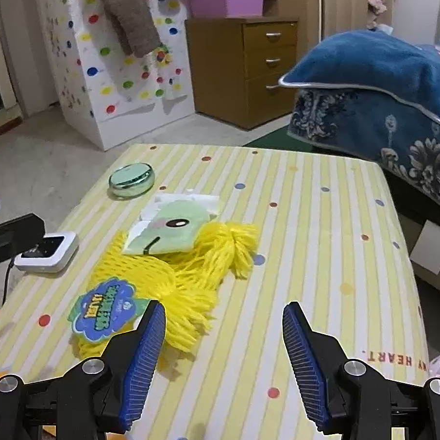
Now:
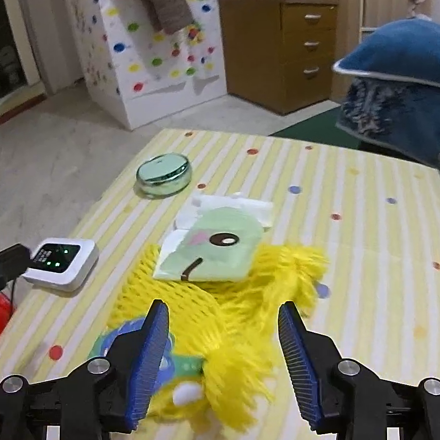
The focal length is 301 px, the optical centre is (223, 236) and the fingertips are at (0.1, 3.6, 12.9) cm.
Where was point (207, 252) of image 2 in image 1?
[163, 233]
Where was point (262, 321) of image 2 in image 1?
[205, 278]
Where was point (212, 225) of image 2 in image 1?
[169, 214]
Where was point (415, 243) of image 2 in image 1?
[346, 220]
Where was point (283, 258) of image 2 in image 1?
[221, 230]
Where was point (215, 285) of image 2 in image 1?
[170, 258]
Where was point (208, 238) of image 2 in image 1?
[165, 223]
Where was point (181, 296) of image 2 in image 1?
[143, 264]
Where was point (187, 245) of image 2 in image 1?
[149, 230]
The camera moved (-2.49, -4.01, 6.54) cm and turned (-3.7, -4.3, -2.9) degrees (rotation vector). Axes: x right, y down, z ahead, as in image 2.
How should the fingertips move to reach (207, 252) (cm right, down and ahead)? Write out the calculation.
Same point in image 1: (163, 233)
Lens distortion: small
With the camera's turn undone = (163, 233) rotated by (3.7, 4.3, 2.9) degrees = (187, 211)
Shift in y = 211 - 252 = -41 px
Pixels from centre = 211 - 236 = -25 px
Depth = (focal length * move down - pixels from centre * move ahead) / shift = (301 * (-4.01) - (-25) * 6.54) / (-41) = (-1207.01 - (-163.5)) / (-41) = -1043.51 / (-41) = 25.5 cm
Right of the camera = (x - centre x) * depth / focal length = (207 - 223) * 25.5 / 301 = -1.4 cm
Down from the camera = (y - centre y) * depth / focal length = (252 - 236) * 25.5 / 301 = 1.4 cm
From the fingertips = (right, down, depth) - fingertips = (-1.4, 1.4, 25.5) - (0.1, 3.6, 12.9) = (-1.5, -2.2, 12.6) cm
Is that point where the fingertips would close? no
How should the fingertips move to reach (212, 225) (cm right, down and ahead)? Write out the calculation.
Same point in image 1: (169, 214)
Lens distortion: small
With the camera's turn undone = (169, 214) rotated by (3.7, 4.3, 2.9) degrees = (193, 193)
Shift in y = 193 - 225 = -32 px
Pixels from centre = 193 - 236 = -43 px
Depth = (focal length * move down - pixels from centre * move ahead) / shift = (301 * (-4.01) - (-43) * 6.54) / (-32) = (-1207.01 - (-281.22)) / (-32) = -925.79 / (-32) = 28.9 cm
Right of the camera = (x - centre x) * depth / focal length = (212 - 223) * 28.9 / 301 = -1.1 cm
Down from the camera = (y - centre y) * depth / focal length = (225 - 236) * 28.9 / 301 = -1.1 cm
From the fingertips = (right, down, depth) - fingertips = (-1.1, -1.1, 28.9) - (0.1, 3.6, 12.9) = (-1.2, -4.7, 16.0) cm
Is that point where the fingertips would close? no
